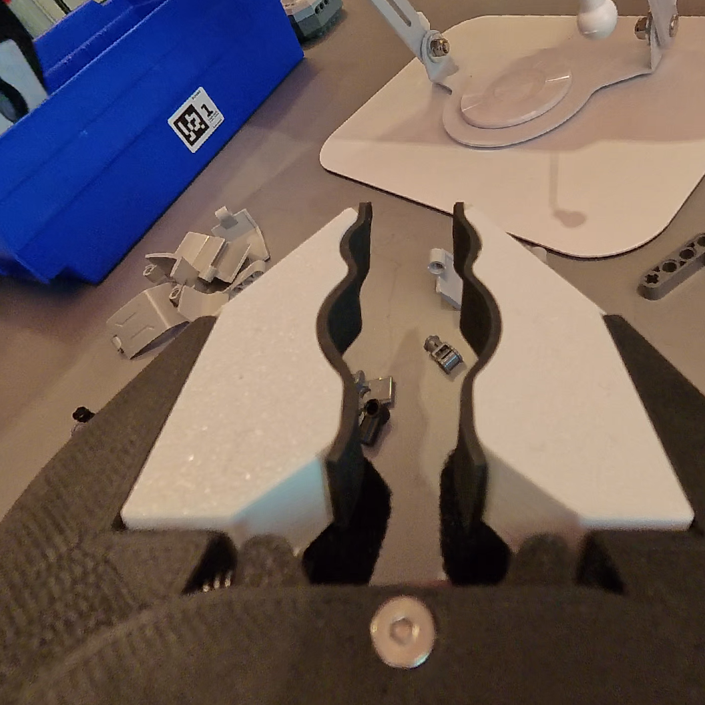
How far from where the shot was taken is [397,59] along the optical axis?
369 millimetres

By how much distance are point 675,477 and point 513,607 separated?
0.03 metres

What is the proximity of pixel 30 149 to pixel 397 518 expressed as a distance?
285 millimetres

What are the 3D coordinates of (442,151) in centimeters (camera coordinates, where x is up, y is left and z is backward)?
(11.2, -5.1, -27.9)

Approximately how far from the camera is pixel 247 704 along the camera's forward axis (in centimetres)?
5.2

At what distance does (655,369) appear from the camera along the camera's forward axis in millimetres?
80

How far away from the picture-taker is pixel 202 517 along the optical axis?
6.9 cm

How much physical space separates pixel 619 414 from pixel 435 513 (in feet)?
0.38

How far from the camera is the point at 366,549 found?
0.615ft

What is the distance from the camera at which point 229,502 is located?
0.07 metres

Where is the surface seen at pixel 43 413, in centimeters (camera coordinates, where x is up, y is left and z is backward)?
(-2.8, 16.2, -31.9)

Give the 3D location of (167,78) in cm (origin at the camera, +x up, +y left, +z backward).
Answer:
(19.0, 12.6, -35.8)

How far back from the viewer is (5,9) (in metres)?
0.38

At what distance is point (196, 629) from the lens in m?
0.06

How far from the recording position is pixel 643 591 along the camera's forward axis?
5.8 centimetres
